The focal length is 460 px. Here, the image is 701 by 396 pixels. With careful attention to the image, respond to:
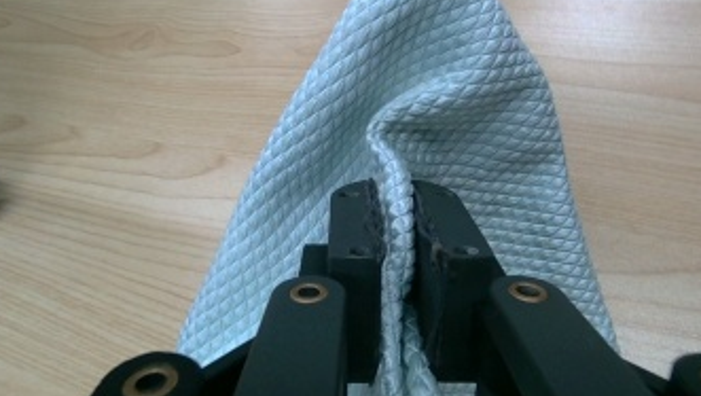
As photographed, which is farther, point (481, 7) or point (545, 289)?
point (481, 7)

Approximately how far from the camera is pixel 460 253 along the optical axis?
76mm

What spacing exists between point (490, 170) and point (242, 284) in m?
0.07

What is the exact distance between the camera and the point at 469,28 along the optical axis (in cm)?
9.7

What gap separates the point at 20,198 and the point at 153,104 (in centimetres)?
6.9

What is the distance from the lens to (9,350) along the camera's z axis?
16.2 centimetres

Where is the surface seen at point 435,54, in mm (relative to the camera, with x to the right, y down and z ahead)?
(18, -31, 98)

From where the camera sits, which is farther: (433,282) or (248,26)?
(248,26)

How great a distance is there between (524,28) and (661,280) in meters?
0.11

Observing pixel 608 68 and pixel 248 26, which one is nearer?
pixel 608 68

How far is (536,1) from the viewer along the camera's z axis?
0.19m

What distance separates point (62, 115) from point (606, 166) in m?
0.23

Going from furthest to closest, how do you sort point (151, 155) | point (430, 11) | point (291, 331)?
point (151, 155)
point (430, 11)
point (291, 331)

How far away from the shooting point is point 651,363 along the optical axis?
120 millimetres

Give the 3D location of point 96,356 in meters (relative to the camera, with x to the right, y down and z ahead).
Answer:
(-0.086, 0.053, 0.154)

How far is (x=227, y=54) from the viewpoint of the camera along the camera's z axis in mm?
212

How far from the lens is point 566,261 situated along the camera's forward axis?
11.5 centimetres

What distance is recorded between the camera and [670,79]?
158mm

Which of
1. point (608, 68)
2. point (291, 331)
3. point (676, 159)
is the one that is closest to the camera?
point (291, 331)

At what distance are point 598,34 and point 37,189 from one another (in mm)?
238

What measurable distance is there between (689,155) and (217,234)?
159mm

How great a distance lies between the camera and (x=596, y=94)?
0.529 feet

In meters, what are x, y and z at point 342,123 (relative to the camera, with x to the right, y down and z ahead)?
(-0.002, -0.016, 0.100)
